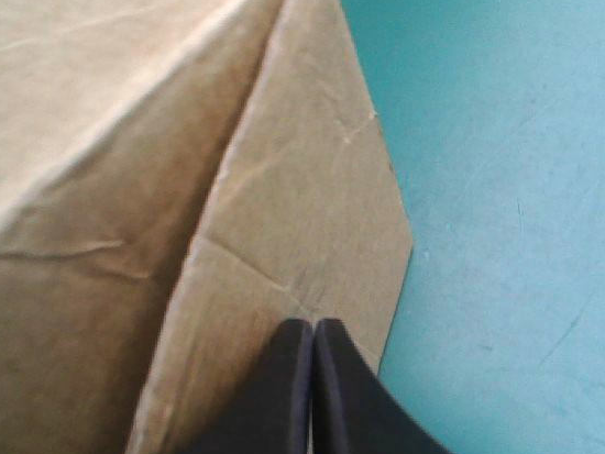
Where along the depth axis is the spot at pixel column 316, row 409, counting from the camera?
100 mm.
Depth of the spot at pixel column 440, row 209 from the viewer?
266 mm.
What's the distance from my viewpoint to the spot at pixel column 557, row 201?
253 mm.
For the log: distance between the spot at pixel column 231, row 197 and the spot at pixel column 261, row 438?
40 mm.
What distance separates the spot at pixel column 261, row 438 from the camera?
75 mm.
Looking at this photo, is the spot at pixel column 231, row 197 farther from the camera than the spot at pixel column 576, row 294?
No.
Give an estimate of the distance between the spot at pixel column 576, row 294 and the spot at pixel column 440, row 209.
70 mm.
